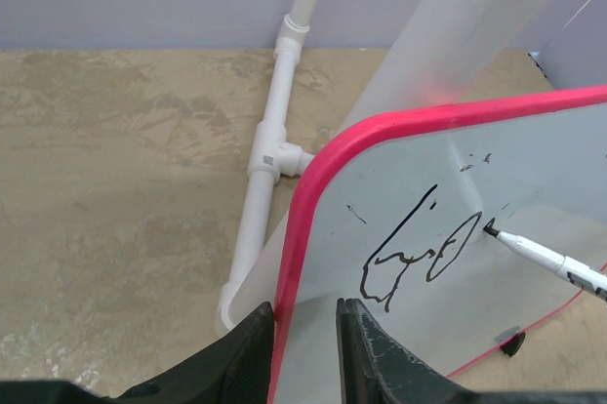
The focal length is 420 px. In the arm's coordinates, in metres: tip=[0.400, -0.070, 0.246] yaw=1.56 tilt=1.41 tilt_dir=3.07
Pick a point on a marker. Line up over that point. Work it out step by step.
Marker: at (576, 272)
Spot straight below the gripper: (312, 306)
Offset right in the picture ≈ 0.115 m
Offset up in the picture ≈ 0.026 m
Picture right, in the arm's axes = (cos(yaw), sin(yaw)) = (cos(1.56), sin(1.56)) = (0.011, 1.000)
Picture up, in the arm's axes = (-sin(yaw), cos(yaw)) = (-1.000, 0.011)
Move = offset right × picture right + offset up × picture up = 0.115 × (0.011, 1.000) + 0.026 × (-1.000, 0.011) = (-0.025, 0.115) m
Goal = tip + move = (0.400, -0.070) + (-0.025, 0.115) = (0.375, 0.045) m
Length of the move = √((-0.025)² + 0.115²) = 0.118 m
Lined up already (within 0.02 m)? 0.118 ≥ 0.02, so no
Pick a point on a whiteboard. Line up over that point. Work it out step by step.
Whiteboard: at (564, 165)
Spot straight below the gripper: (312, 306)
Offset right in the picture ≈ 0.102 m
Offset up in the picture ≈ 0.067 m
Picture right, in the arm's axes = (cos(yaw), sin(yaw)) = (cos(1.56), sin(1.56)) = (0.011, 1.000)
Picture up, in the arm's axes = (-sin(yaw), cos(yaw)) = (-1.000, 0.011)
Move = offset right × picture right + offset up × picture up = 0.102 × (0.011, 1.000) + 0.067 × (-1.000, 0.011) = (-0.066, 0.103) m
Goal = tip + move = (0.400, -0.070) + (-0.066, 0.103) = (0.334, 0.033) m
Length of the move = √((-0.066)² + 0.103²) = 0.122 m
Lined up already (within 0.02 m)? 0.122 ≥ 0.02, so no
